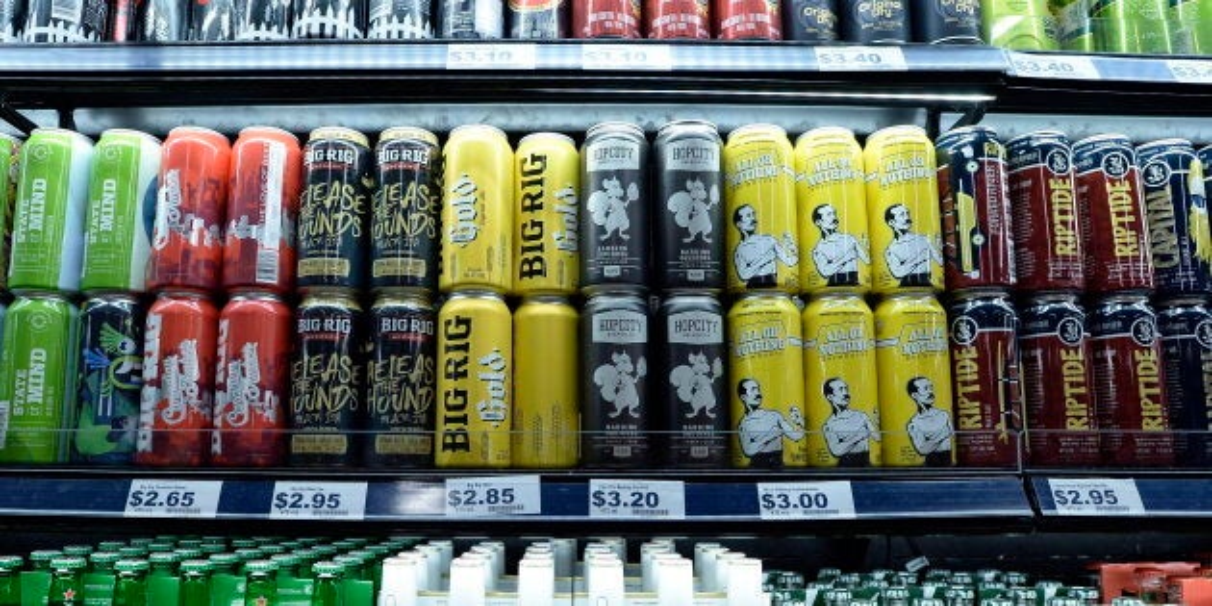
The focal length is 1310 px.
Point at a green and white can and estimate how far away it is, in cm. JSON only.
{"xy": [120, 212], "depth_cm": 121.3}
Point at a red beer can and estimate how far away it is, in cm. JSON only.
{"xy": [252, 381], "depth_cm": 119.2}
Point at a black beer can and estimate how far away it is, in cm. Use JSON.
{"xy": [614, 379], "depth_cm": 118.2}
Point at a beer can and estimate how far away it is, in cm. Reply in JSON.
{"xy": [474, 381], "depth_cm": 117.9}
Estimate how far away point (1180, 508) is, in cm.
115.9
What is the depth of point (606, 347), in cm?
119.0
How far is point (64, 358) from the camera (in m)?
1.21
